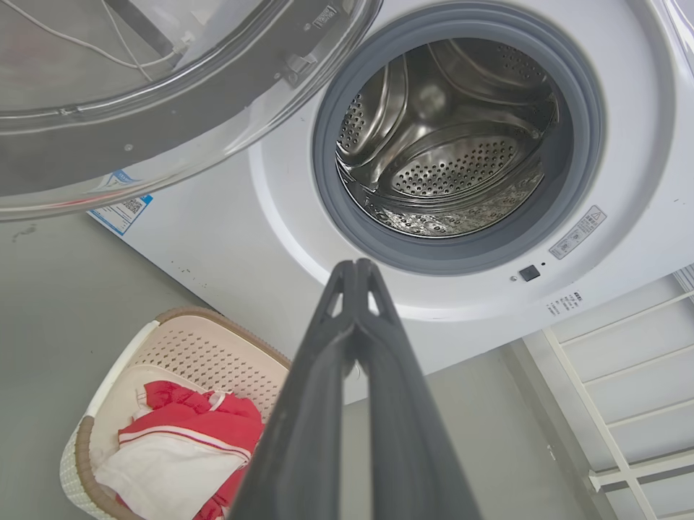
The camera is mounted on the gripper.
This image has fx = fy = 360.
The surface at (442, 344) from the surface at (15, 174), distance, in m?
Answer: 0.561 metres
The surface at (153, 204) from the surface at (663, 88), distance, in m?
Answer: 0.641 metres
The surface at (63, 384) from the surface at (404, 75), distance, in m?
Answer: 0.764 metres
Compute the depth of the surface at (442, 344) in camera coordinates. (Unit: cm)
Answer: 59.7 centimetres
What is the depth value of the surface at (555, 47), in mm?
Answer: 342 millimetres
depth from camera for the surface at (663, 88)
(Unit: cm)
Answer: 33.8 centimetres
